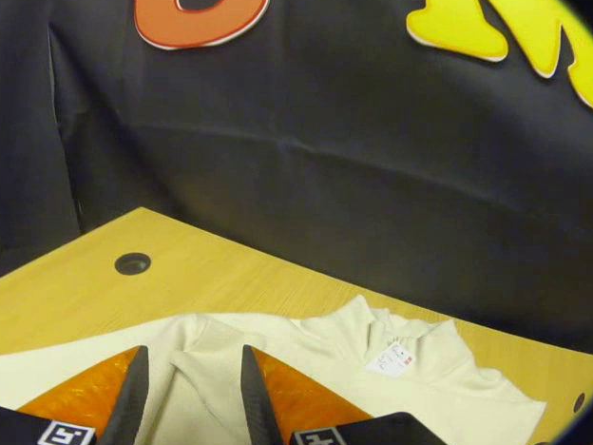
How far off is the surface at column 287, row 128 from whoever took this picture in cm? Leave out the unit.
38.8
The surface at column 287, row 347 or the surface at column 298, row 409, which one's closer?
surface at column 298, row 409
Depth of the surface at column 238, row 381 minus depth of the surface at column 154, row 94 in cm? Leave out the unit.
-20.2
